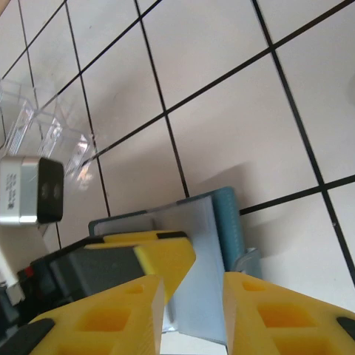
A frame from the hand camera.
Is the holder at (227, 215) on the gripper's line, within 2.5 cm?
no
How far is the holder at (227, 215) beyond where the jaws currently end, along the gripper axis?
~9.0 cm
